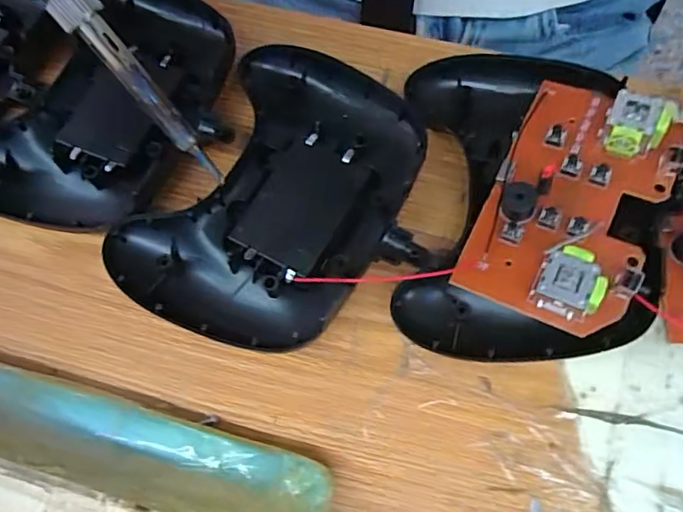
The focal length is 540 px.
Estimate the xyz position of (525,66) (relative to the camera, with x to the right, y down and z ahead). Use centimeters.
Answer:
(7.5, -7.7, 21.7)

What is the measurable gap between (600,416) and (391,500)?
77 mm

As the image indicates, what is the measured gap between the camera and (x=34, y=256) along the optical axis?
0.225 meters

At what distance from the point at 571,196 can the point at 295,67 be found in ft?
0.423

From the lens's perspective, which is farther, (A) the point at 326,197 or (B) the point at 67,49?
(B) the point at 67,49

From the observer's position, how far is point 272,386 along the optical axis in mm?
198

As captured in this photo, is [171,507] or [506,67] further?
[506,67]

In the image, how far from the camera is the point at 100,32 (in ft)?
0.509

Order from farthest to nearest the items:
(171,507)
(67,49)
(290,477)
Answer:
1. (67,49)
2. (290,477)
3. (171,507)

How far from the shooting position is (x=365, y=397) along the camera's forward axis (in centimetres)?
19.5

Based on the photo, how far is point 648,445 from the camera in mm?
180

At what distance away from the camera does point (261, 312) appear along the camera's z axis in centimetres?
20.2

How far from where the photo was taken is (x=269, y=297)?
204 mm

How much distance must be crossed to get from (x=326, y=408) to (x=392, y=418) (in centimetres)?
2.4

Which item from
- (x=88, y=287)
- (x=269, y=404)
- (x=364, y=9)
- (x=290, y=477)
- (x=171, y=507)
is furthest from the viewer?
(x=364, y=9)

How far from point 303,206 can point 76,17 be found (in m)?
0.096

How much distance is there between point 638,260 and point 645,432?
0.059 meters

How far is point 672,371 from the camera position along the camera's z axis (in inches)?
7.41

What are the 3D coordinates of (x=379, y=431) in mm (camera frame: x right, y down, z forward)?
(13, 62, 190)

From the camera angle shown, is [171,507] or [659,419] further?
[659,419]

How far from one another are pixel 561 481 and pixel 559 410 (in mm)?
23

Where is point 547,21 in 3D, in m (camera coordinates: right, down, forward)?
(0.115, -0.131, 0.299)

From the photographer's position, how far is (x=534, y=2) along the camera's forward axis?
292mm
